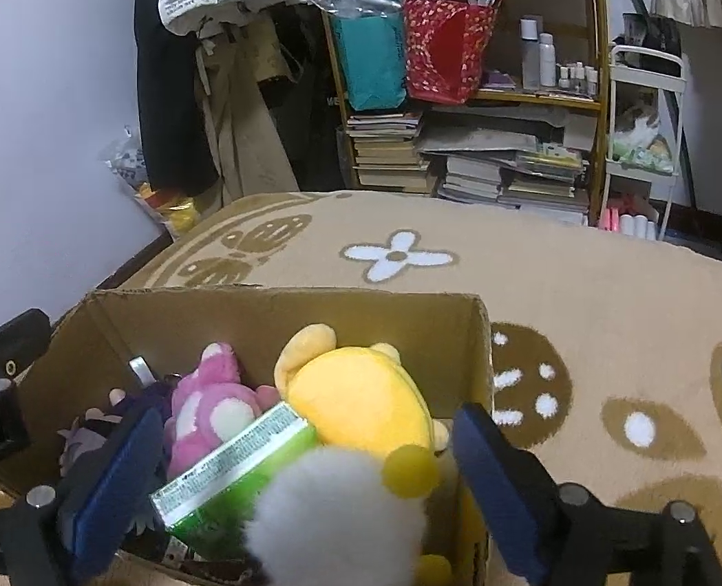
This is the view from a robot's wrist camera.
[INFO] camera-to-point at (40, 399) distance: 0.196 m
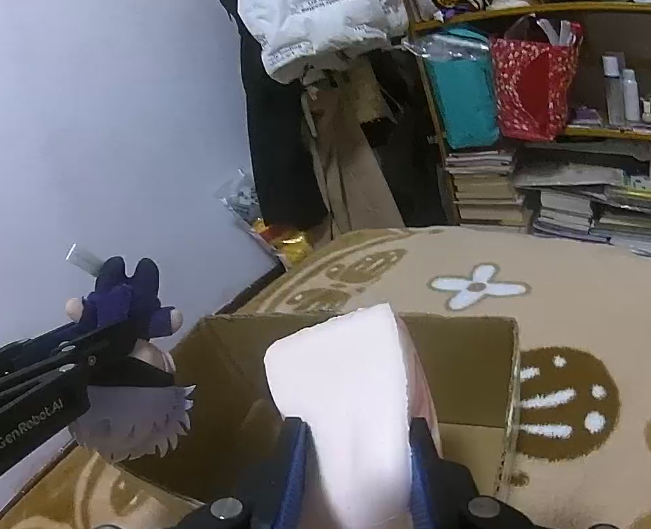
[INFO] camera-to-point at (283, 161) distance: 1.158 m
